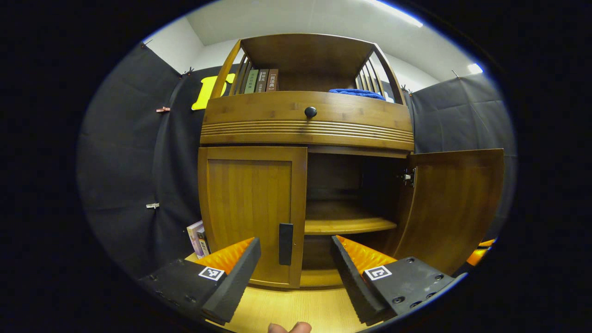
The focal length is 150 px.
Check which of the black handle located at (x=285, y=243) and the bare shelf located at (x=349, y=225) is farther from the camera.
the bare shelf

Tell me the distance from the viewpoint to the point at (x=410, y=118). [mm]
about 280 millimeters

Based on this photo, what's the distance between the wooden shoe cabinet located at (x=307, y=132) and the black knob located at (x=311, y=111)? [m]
about 0.053 meters

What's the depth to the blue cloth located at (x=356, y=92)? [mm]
about 374 millimeters

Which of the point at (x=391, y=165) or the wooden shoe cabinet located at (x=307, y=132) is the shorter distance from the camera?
the wooden shoe cabinet located at (x=307, y=132)

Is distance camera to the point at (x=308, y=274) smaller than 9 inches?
no

